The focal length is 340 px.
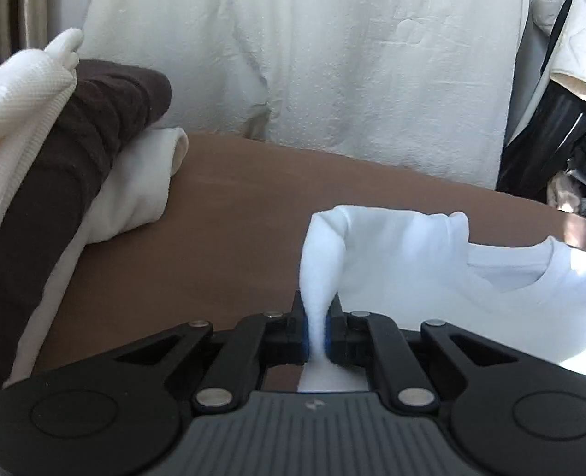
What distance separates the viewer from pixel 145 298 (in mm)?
199

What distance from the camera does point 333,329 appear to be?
10.5 centimetres

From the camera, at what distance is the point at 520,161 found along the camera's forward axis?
0.682 meters

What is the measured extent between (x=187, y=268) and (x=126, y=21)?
18.89 inches

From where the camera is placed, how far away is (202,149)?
311mm

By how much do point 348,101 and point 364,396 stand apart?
49.0 centimetres

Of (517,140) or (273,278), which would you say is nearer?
(273,278)

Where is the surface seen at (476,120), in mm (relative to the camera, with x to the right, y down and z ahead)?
(321, -206, 515)

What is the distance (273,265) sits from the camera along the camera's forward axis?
23.7cm

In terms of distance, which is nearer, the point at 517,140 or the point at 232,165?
the point at 232,165

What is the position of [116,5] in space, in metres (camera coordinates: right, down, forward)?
(-0.304, -0.382, 0.421)

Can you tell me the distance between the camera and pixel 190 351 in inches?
3.17

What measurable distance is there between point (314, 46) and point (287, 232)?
30.5 cm

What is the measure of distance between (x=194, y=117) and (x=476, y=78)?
0.476m

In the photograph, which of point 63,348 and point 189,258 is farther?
point 189,258

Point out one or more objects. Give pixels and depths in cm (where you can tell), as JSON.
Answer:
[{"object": "brown bed", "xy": [235, 232], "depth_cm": 25.1}, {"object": "white shirt", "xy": [424, 283]}, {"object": "collar", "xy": [535, 265]}]

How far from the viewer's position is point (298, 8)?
390mm

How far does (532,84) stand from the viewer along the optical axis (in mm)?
620
